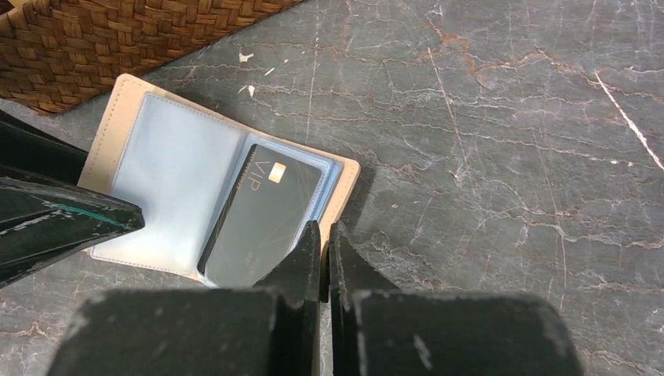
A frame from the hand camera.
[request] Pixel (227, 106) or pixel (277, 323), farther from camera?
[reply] pixel (227, 106)
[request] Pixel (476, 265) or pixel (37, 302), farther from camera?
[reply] pixel (37, 302)
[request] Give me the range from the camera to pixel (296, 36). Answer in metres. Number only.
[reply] 0.224
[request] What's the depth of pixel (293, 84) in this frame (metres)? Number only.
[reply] 0.220
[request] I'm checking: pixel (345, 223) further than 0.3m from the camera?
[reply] Nope
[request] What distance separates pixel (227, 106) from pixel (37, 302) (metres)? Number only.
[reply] 0.202
